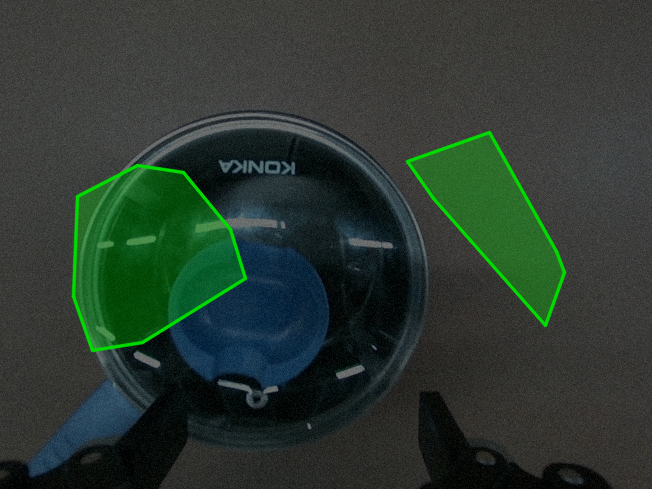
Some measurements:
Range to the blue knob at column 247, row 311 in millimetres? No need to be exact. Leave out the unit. 160
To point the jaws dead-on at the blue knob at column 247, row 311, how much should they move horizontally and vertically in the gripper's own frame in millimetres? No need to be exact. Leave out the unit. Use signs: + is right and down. -22, -37
